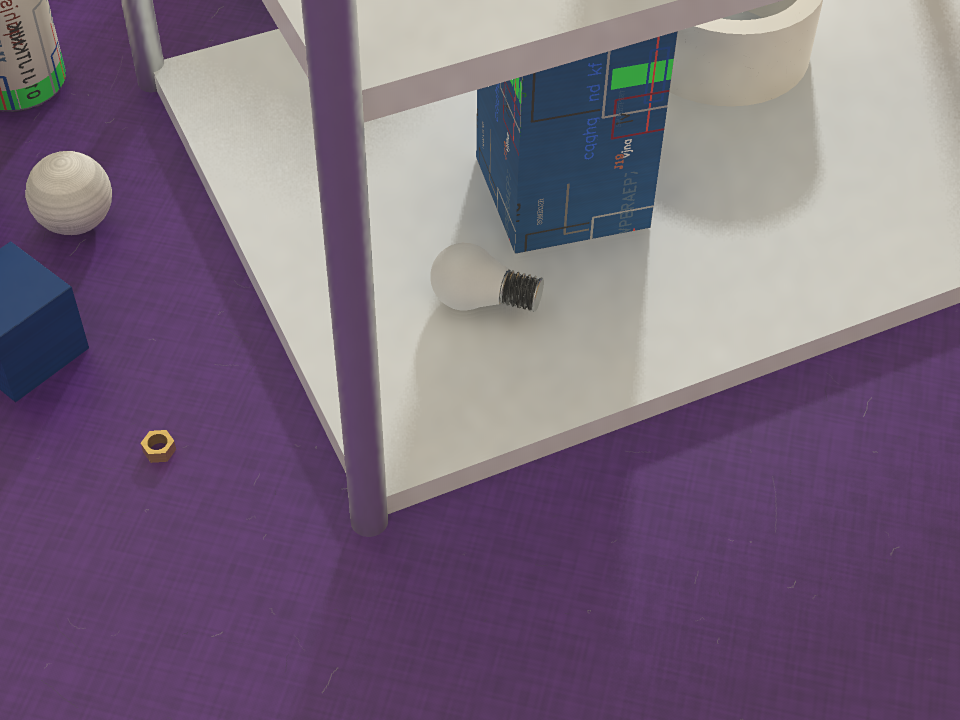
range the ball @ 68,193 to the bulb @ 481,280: 0.208 m
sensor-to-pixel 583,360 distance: 0.701 m
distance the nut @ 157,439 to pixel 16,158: 0.211 m
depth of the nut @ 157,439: 0.682 m
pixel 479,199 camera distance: 0.768 m
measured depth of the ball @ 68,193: 0.737 m
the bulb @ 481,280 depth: 0.699 m
